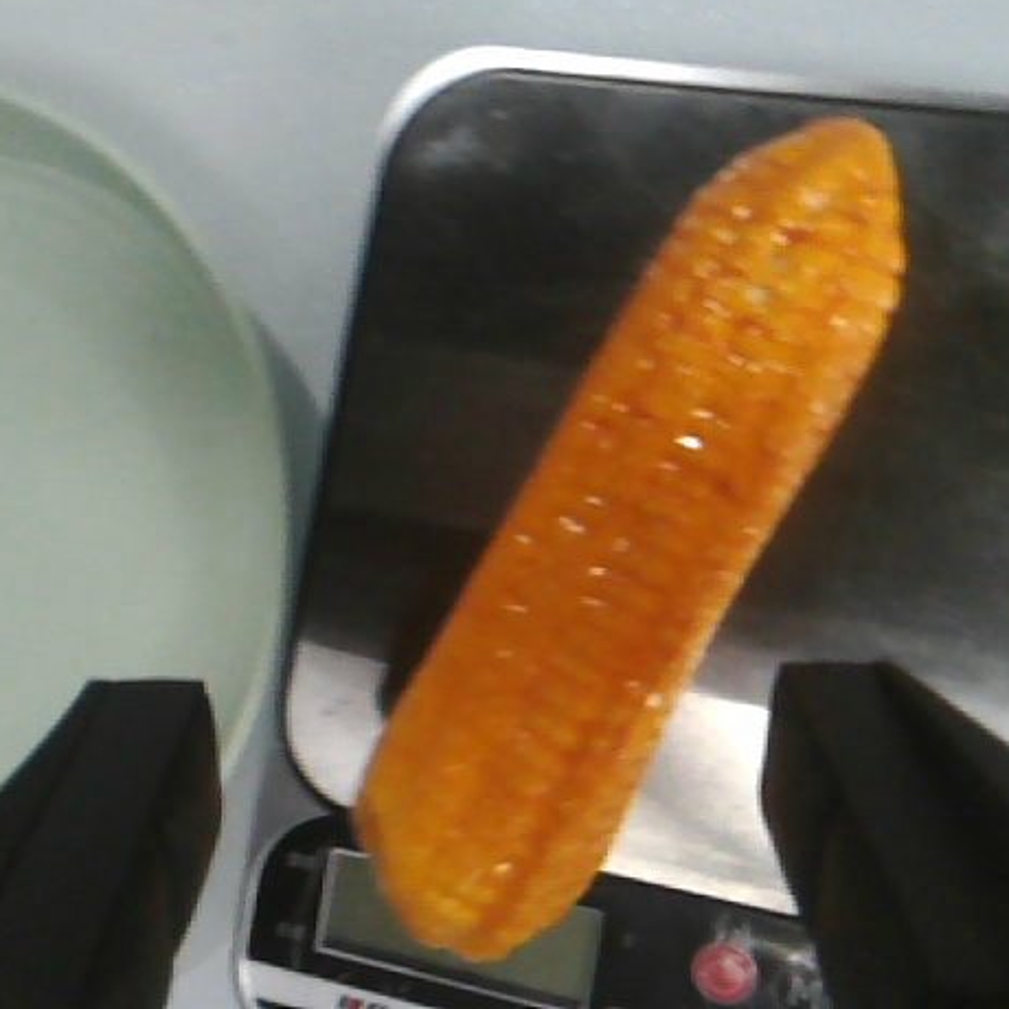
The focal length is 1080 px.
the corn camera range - 6 inches
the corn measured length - 5 inches
